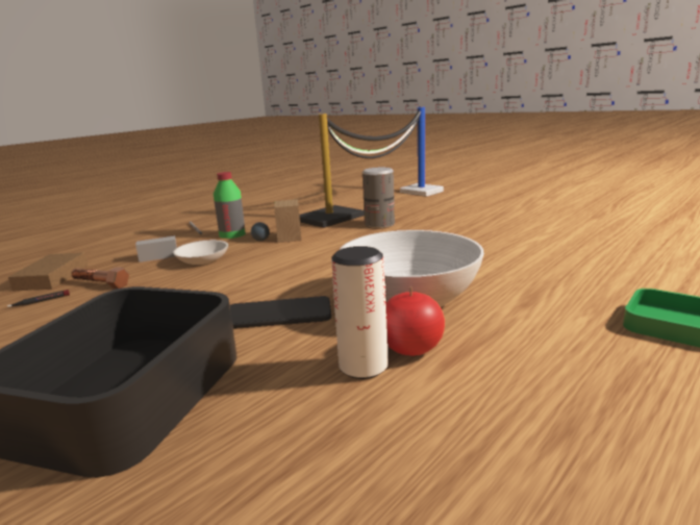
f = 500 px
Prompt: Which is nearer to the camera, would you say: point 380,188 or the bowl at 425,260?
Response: The bowl at 425,260

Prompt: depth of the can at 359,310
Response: Around 496 millimeters

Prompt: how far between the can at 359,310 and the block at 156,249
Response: Around 595 millimeters

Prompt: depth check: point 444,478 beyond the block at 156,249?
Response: No

